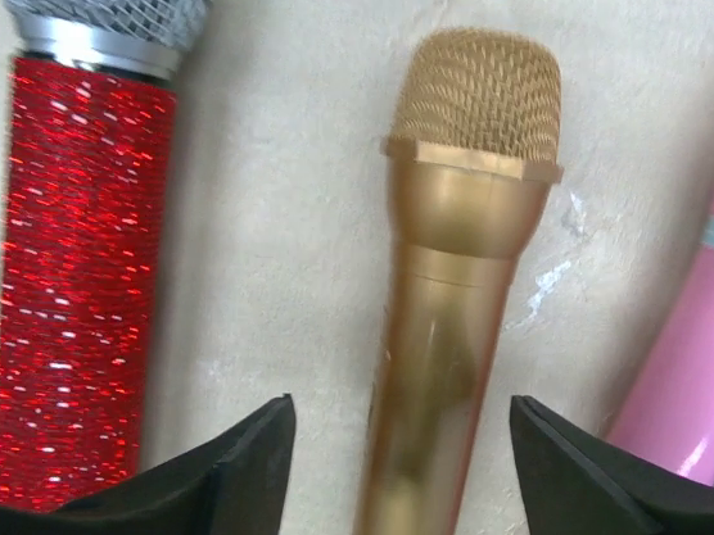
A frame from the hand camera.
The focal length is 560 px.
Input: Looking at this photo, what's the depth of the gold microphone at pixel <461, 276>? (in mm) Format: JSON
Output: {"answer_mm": 140}
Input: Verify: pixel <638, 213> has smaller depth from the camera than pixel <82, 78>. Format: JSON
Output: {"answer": false}
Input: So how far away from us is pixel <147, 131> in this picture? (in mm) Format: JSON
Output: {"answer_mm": 149}
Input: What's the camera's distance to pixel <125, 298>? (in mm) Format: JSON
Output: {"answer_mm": 157}
